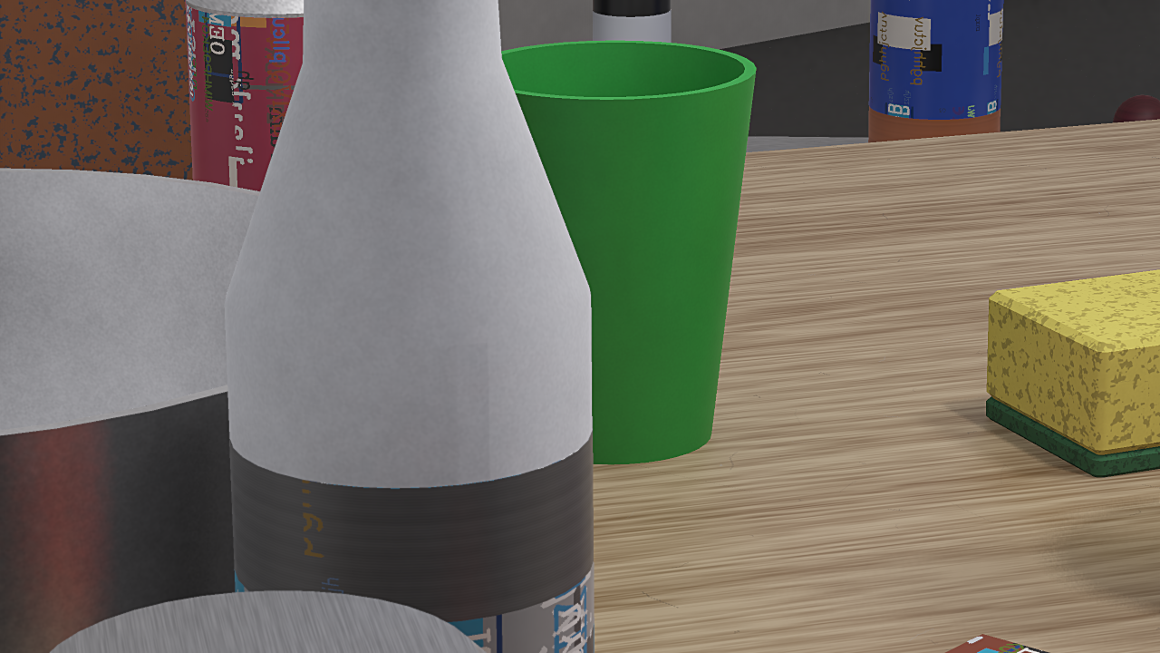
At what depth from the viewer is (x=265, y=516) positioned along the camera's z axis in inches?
20.98

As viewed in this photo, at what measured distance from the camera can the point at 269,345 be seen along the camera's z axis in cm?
52.3

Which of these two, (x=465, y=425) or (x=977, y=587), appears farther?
(x=977, y=587)

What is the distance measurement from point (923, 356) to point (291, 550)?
482 millimetres

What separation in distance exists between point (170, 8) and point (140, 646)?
132.38 inches

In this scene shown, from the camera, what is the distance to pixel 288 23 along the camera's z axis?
0.826 metres

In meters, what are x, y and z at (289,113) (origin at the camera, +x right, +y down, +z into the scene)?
(-0.046, -0.034, 0.530)

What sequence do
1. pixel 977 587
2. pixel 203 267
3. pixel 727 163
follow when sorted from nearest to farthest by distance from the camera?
pixel 203 267 → pixel 977 587 → pixel 727 163

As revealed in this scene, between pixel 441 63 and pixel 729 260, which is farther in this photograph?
pixel 729 260

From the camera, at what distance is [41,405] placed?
0.743 meters

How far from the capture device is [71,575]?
0.560 metres

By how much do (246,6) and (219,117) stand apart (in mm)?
30

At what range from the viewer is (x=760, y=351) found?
995mm

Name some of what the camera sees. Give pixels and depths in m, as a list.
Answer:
- cup [645,221]: 0.867 m

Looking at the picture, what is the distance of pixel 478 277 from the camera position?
1.699 feet

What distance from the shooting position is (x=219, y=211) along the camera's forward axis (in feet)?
2.343

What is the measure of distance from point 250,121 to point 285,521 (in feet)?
1.043

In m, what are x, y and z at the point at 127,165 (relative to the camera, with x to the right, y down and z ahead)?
(-0.517, -0.184, 3.784)
